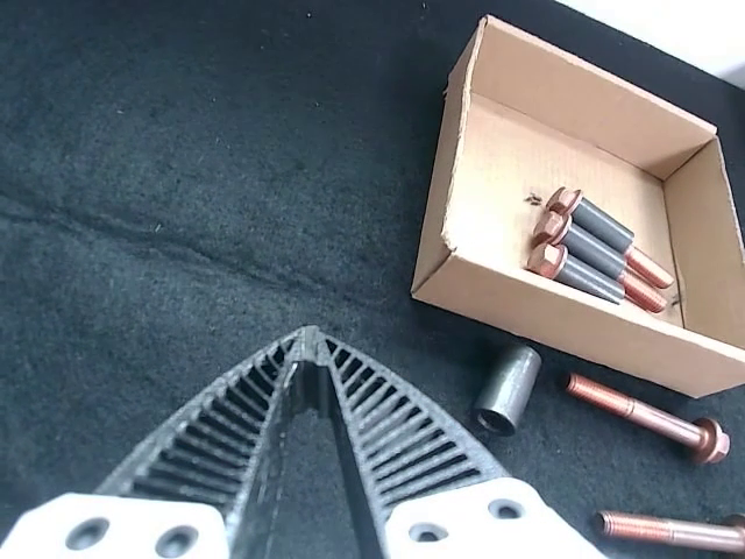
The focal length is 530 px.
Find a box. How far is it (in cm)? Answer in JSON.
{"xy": [547, 308], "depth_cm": 20.6}
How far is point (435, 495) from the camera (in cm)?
8.0
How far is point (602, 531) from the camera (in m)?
0.202
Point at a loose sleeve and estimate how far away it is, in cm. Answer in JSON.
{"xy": [509, 388], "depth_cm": 20.4}
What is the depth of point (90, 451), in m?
0.157
